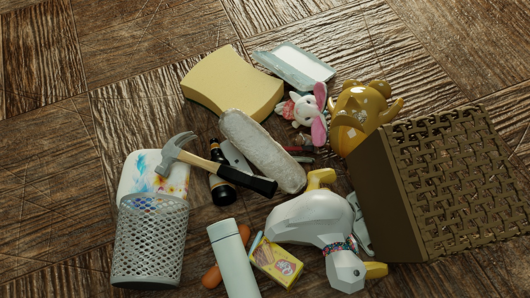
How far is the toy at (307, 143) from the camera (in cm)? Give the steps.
Edge pixels: (296, 136), (330, 151)
Real size across the view ≈ 9.8 cm
Size in the image = √((330 - 296)² + (151 - 136)²) = 37 px
Focal length ≈ 380 px
Distance from the camera = focal length · real size / size in the image = 380 · 9.8 / 37 = 100.6 cm
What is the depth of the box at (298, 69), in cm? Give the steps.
Edge pixels: (254, 51), (312, 90)
Real size across the view ≈ 20.3 cm
Size in the image = √((312 - 254)² + (90 - 51)²) = 70 px
Distance from the camera = focal length · real size / size in the image = 380 · 20.3 / 70 = 110.2 cm
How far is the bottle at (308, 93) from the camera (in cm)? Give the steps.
Edge pixels: (297, 89), (328, 114)
Real size across the view ≈ 11.2 cm
Size in the image = √((328 - 297)² + (114 - 89)²) = 40 px
Distance from the camera = focal length · real size / size in the image = 380 · 11.2 / 40 = 106.4 cm
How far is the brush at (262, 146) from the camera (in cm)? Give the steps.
Edge pixels: (223, 112), (302, 189)
Real size across the view ≈ 27.3 cm
Size in the image = √((302 - 223)² + (189 - 112)²) = 110 px
Distance from the camera = focal length · real size / size in the image = 380 · 27.3 / 110 = 94.3 cm
